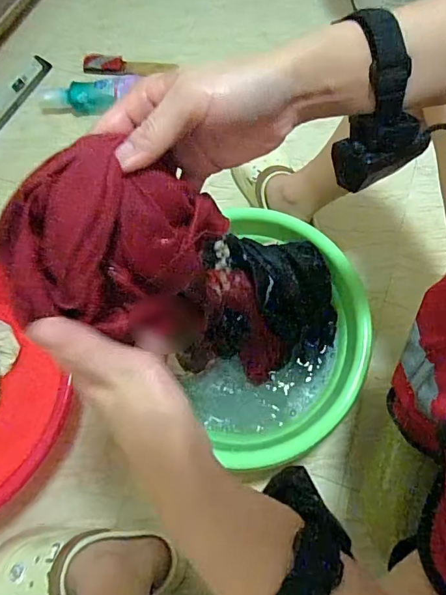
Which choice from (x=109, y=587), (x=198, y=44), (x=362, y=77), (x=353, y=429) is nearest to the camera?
(x=362, y=77)

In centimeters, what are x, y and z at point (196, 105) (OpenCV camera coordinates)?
(-1.3, -9.6, 21.1)

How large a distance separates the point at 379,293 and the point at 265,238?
233 millimetres

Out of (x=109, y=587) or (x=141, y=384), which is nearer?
(x=141, y=384)

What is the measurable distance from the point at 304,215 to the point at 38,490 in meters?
0.588

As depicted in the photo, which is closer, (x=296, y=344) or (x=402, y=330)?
(x=296, y=344)

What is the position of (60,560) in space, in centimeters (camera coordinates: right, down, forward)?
(-18.9, 30.7, 63.8)

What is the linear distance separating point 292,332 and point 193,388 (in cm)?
16.9

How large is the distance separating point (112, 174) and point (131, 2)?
1103 mm

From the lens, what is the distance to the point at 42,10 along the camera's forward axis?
1016 mm

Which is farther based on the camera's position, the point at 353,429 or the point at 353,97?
the point at 353,429

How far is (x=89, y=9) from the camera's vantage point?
1.056 meters

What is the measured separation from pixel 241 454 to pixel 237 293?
20.9cm

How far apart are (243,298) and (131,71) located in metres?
0.616

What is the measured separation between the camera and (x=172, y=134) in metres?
0.220

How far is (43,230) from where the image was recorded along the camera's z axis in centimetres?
23.1

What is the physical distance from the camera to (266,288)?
0.671 m

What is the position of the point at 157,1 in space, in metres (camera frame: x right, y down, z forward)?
(-0.175, -0.786, 1.086)

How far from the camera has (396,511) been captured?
1.554 feet

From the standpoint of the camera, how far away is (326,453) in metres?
0.744

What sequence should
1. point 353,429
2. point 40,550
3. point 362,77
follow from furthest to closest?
point 353,429 → point 40,550 → point 362,77

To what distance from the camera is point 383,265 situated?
794mm

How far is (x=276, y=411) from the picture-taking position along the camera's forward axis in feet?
2.271
